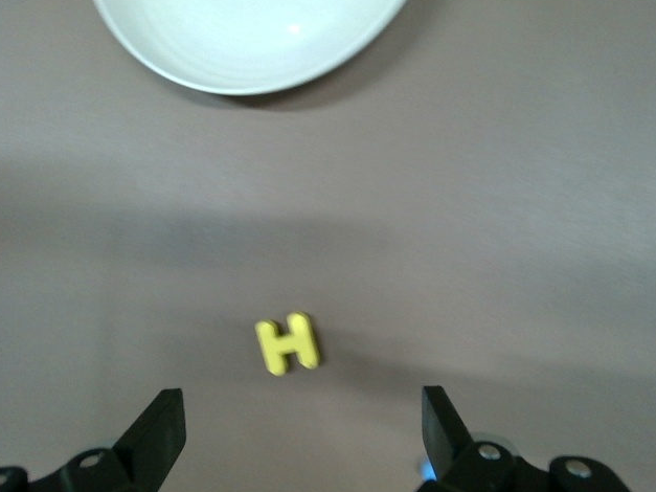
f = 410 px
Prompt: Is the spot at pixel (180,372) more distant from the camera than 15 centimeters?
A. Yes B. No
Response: A

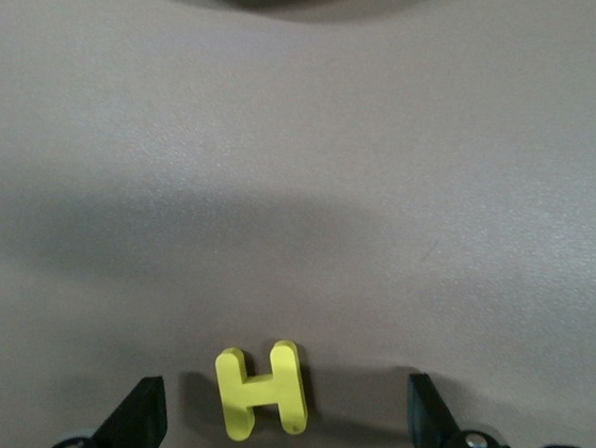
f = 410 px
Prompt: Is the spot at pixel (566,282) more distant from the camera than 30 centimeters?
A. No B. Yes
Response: A

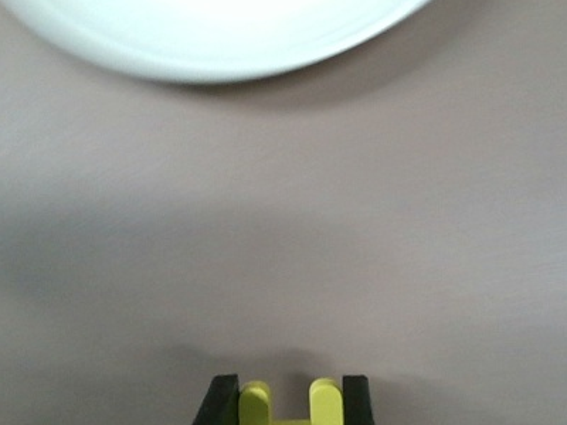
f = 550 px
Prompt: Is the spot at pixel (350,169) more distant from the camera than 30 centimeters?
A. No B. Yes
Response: A

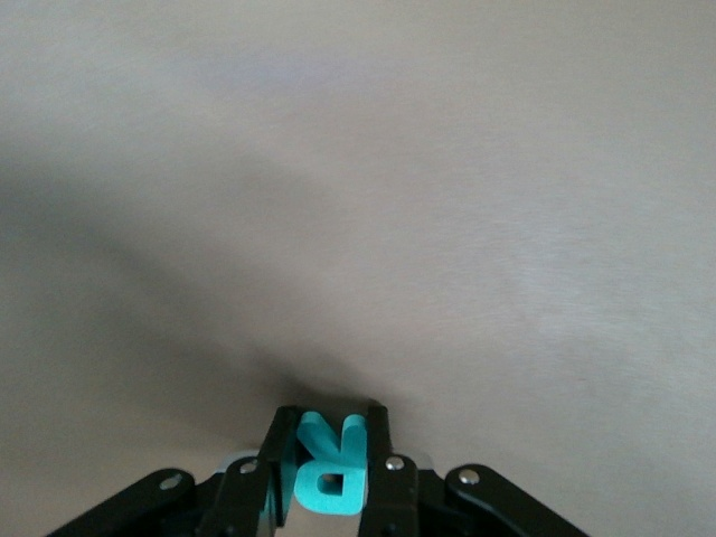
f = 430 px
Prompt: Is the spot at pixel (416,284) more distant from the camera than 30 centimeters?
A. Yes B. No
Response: B

